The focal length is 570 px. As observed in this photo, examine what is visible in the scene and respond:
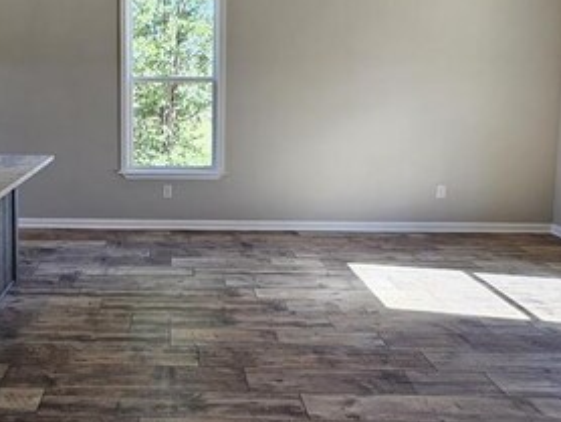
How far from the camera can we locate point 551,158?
576 cm

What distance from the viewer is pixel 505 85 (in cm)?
552

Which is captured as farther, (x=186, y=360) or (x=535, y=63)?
(x=535, y=63)

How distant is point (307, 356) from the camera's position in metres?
3.20

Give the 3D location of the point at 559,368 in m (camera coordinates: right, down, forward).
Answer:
(1.31, 0.73, 3.35)

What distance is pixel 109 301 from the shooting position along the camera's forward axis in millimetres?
3588

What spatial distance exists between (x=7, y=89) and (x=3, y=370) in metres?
2.94

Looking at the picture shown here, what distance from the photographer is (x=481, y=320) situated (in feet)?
12.7

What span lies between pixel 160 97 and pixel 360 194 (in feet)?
6.64

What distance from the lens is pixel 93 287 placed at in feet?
12.4

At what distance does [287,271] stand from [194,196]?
51.6 inches

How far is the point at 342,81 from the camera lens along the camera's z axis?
5237mm

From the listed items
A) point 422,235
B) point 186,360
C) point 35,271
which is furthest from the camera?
point 422,235

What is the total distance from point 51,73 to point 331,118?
102 inches

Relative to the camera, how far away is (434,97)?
542 centimetres

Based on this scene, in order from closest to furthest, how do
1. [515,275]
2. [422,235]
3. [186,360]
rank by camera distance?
[186,360] < [515,275] < [422,235]

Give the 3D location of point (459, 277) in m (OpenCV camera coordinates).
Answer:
(1.20, 0.43, 4.58)

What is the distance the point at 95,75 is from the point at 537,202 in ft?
13.7

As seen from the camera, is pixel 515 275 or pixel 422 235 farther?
pixel 422 235

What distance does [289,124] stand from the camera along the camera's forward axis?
17.2 feet

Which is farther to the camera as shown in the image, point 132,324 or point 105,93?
point 105,93

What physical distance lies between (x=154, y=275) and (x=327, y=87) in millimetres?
2340

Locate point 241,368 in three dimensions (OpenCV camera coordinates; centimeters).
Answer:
(-23, 76, 300)
